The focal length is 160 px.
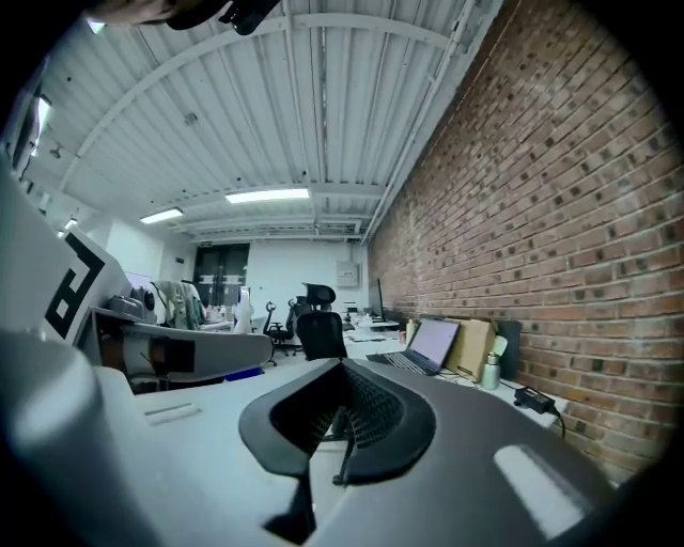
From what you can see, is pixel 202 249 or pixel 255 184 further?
pixel 202 249

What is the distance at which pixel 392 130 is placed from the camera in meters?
1.289

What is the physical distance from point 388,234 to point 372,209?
2.643 feet

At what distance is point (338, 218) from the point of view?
9.027 feet

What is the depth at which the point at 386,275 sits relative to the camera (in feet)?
7.202

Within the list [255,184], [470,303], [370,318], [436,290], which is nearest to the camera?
[470,303]

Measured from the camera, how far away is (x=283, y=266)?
333.7cm

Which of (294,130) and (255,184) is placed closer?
(294,130)

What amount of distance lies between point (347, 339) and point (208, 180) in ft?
8.792

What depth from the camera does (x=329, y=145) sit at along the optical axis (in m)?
1.505

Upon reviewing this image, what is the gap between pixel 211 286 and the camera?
10.385ft

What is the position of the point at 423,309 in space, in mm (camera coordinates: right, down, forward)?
(669, 290, 1245)

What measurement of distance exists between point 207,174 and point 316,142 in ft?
5.015

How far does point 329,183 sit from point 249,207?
4.898ft

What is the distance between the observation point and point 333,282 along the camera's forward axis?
333.2cm

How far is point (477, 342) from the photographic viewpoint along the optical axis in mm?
494

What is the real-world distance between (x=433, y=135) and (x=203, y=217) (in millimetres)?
3787

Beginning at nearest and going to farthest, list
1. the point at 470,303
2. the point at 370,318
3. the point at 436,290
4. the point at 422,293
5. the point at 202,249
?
the point at 470,303
the point at 436,290
the point at 422,293
the point at 370,318
the point at 202,249

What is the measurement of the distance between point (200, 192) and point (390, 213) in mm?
2863

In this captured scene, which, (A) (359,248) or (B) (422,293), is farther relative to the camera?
(A) (359,248)

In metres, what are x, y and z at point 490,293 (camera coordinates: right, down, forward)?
(0.729, 0.094, 0.637)

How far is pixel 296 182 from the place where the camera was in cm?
203.2

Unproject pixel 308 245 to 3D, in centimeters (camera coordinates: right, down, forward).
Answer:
(-75.1, -63.3, 343.5)
